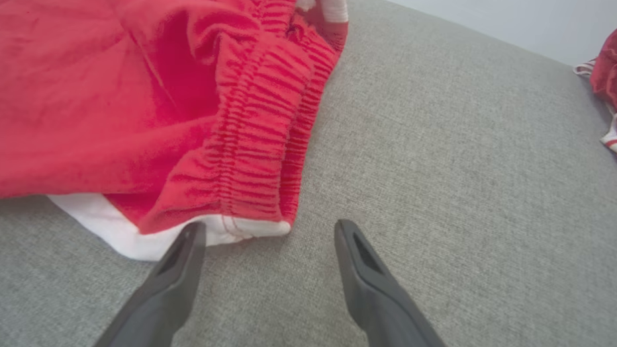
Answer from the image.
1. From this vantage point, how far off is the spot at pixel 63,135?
Roughly 0.133 m.
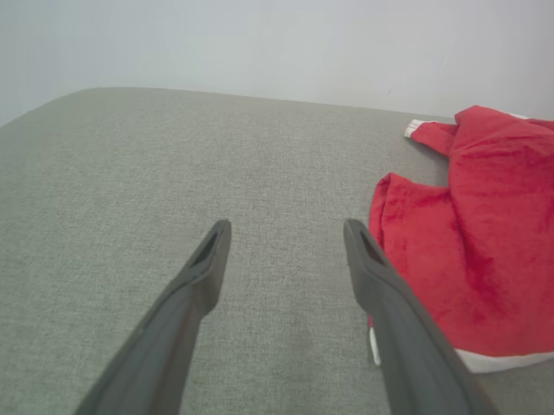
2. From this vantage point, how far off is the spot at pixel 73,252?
Roughly 0.193 m.
